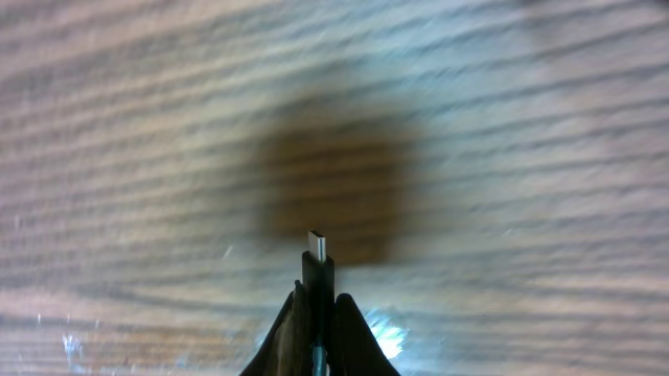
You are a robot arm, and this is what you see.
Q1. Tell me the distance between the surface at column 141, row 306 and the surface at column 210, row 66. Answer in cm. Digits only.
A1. 9.1

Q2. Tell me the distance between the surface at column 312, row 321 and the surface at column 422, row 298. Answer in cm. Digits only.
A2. 5.6

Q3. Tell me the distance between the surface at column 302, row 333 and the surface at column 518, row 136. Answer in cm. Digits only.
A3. 8.8

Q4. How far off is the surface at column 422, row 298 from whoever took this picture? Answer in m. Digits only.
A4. 0.117

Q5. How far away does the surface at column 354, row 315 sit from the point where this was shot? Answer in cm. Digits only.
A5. 7.7

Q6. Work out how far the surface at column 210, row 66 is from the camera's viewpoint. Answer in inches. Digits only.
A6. 4.4

